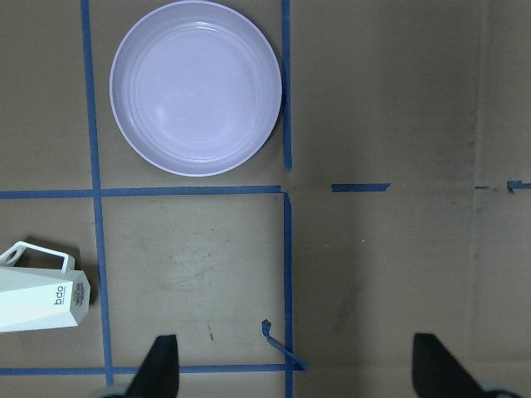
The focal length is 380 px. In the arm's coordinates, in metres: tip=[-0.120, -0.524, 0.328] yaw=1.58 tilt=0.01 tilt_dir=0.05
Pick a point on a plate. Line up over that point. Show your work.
Plate: pixel (196, 86)
Where the gripper would land: (277, 215)
Gap right in the image ~ -0.097 m
Gap up in the image ~ 0.160 m
Image right, in the arm's axes = (cos(yaw), sin(yaw)) = (cos(1.58), sin(1.58)) = (-0.009, 1.000)
Image up, in the arm's axes = (-sin(yaw), cos(yaw)) = (-1.000, -0.009)
Move = gap right * image right + gap up * image up = -0.097 * (-0.009, 1.000) + 0.160 * (-1.000, -0.009) = (-0.159, -0.098) m
Goal = tip + move = (-0.120, -0.524) + (-0.159, -0.098) = (-0.279, -0.622) m
Distance to move = sqrt((-0.159)**2 + (-0.098)**2) = 0.187 m
Lined up before moving (within 0.02 m)? 0.187 >= 0.02, so no
